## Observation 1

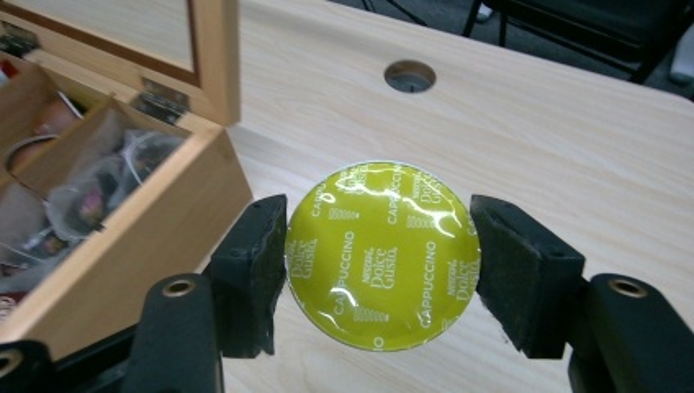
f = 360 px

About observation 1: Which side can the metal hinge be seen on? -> left
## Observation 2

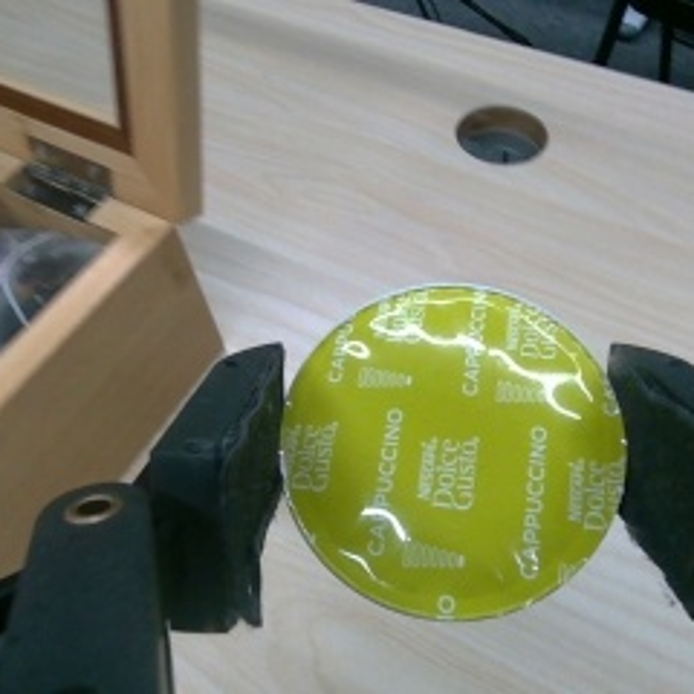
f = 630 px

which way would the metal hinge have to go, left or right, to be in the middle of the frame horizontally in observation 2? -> right
